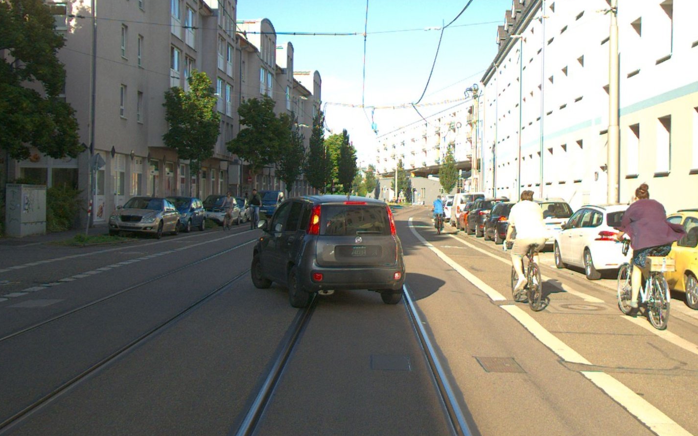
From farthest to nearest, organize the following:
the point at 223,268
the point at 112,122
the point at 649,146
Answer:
the point at 112,122
the point at 649,146
the point at 223,268

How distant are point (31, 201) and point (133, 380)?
2176 cm

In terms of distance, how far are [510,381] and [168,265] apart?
38.9 ft

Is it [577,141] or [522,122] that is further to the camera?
[522,122]

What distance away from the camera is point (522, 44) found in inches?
1721

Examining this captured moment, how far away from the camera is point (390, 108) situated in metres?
51.5

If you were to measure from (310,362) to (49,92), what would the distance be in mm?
23706

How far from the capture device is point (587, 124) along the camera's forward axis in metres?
29.2

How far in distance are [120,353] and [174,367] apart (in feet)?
2.96

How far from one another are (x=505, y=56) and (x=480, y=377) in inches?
1848

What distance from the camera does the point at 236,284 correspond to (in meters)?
14.0

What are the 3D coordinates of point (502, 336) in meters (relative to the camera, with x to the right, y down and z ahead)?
(1.78, 1.31, 9.11)

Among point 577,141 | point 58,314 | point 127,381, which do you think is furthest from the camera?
point 577,141

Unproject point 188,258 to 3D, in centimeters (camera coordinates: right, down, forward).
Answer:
(-389, 93, 1943)

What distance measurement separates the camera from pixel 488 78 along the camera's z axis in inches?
2435

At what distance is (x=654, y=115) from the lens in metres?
22.3

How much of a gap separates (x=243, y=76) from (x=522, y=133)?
2799cm

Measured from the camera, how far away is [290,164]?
69.2m

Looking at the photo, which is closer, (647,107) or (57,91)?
(647,107)

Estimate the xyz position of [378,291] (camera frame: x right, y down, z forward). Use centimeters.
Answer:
(43, 102, 1143)

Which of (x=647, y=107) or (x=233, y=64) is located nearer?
(x=647, y=107)

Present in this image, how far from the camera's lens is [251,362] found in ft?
24.5

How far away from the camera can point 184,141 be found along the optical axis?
39.5 m
